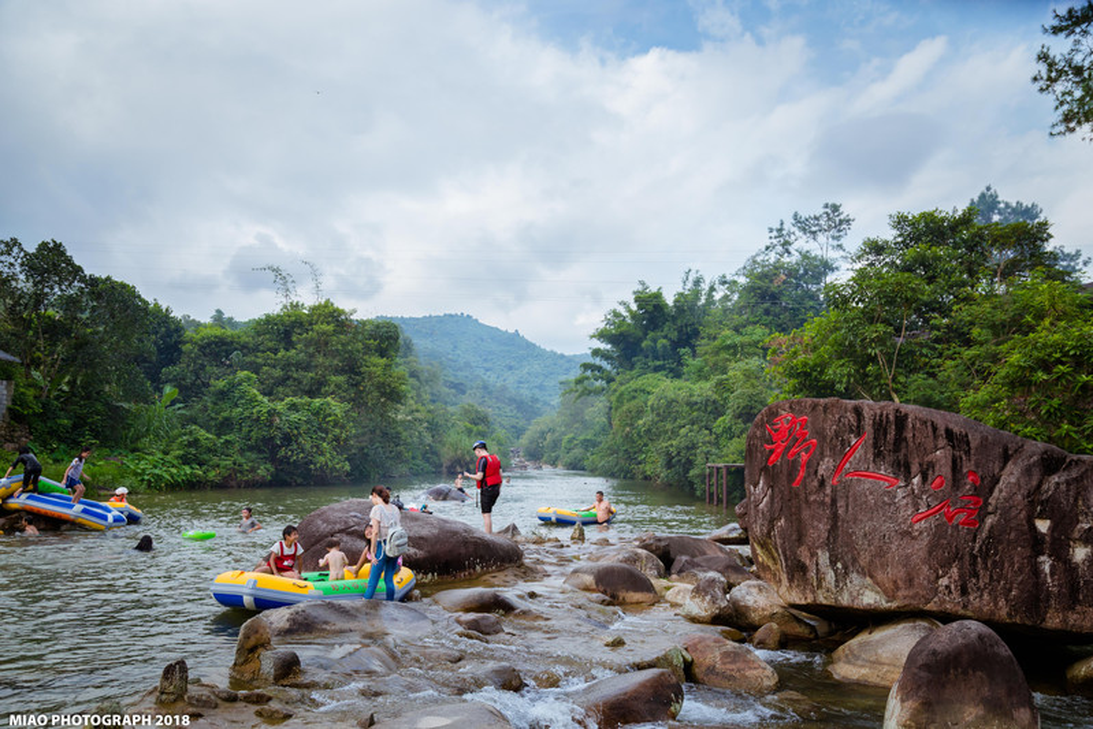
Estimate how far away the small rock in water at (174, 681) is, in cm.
521.9
